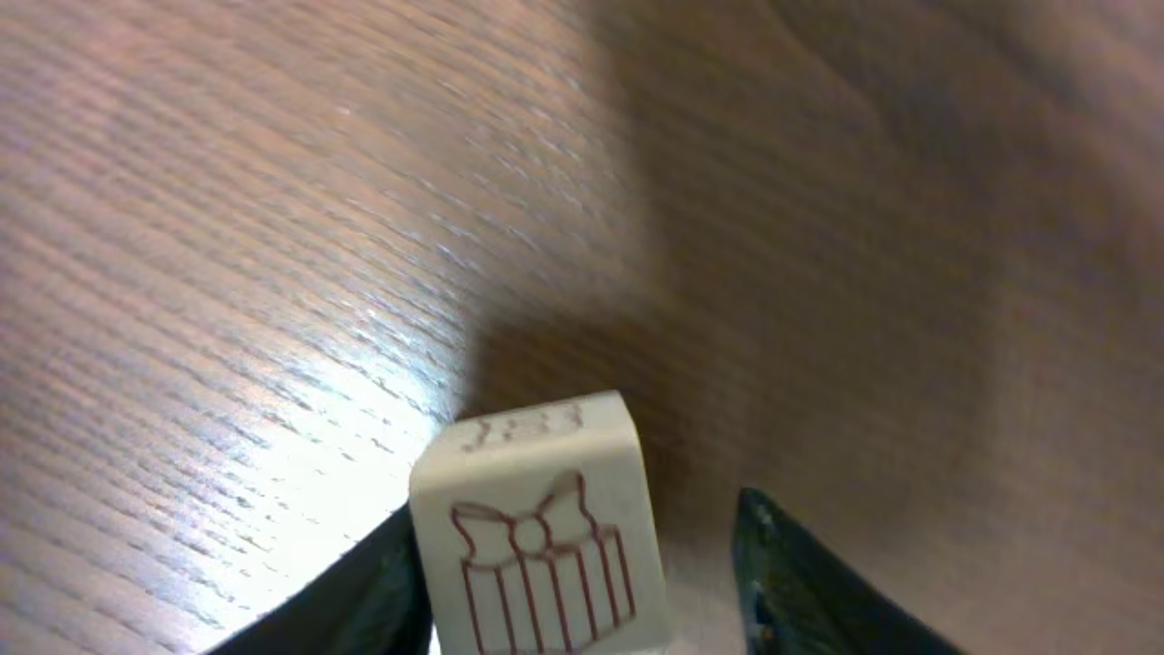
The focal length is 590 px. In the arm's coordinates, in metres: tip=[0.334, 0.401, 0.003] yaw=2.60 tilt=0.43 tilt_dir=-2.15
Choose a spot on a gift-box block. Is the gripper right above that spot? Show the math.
Gift-box block: at (531, 503)
Spot straight below the gripper: (575, 541)
Gap right in the image ~ -0.006 m
Gap up in the image ~ 0.012 m
Image right, in the arm's axes = (cos(yaw), sin(yaw)) = (cos(2.60), sin(2.60)) = (-0.857, 0.516)
Image up, in the arm's axes = (-sin(yaw), cos(yaw)) = (-0.516, -0.857)
Move = gap right * image right + gap up * image up = -0.006 * (-0.857, 0.516) + 0.012 * (-0.516, -0.857) = (-0.001, -0.013) m
Target = tip + move = (0.334, 0.401) + (-0.001, -0.013) = (0.333, 0.388) m
Length of the move = sqrt((-0.001)**2 + (-0.013)**2) = 0.013 m
Lined up (within 0.02 m)? 0.013 < 0.02, so yes
